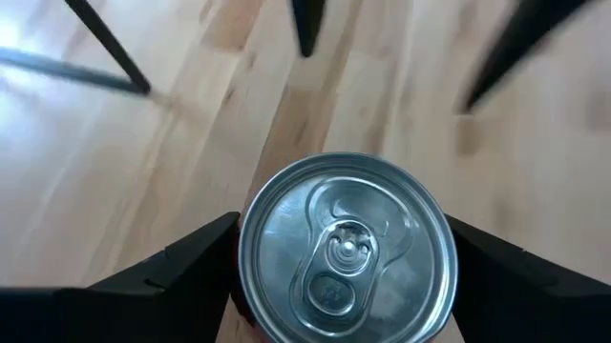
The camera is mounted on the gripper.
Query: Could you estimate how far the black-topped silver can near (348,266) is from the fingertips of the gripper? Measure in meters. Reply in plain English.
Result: The straight-line distance between the gripper tips and the black-topped silver can near (348,266) is 0.030 m.
